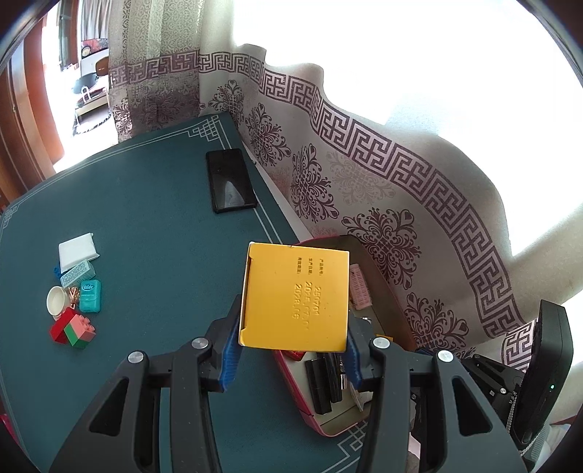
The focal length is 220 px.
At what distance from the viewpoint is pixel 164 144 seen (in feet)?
1.39

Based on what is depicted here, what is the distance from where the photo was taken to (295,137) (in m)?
0.34

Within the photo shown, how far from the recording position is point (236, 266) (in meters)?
0.32

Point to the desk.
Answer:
(153, 218)

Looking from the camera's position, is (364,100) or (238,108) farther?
(238,108)

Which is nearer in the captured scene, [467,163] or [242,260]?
[467,163]

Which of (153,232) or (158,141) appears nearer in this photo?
(153,232)

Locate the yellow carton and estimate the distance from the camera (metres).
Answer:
(295, 298), 0.091 metres

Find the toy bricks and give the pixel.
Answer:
[73,329]

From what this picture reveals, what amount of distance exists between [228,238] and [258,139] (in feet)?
0.68

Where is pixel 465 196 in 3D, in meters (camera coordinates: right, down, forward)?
(0.182, -0.048, 0.173)

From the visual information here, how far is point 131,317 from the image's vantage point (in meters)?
0.24

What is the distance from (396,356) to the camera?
0.221 feet

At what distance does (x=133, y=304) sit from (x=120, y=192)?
228 millimetres

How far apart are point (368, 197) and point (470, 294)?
0.564 feet

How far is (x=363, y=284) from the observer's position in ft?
1.06

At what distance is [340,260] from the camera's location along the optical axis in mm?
97

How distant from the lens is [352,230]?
0.32m

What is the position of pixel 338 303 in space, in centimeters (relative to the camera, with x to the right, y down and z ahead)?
(2.1, 2.6, 9.1)

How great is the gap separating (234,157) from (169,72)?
0.814 ft
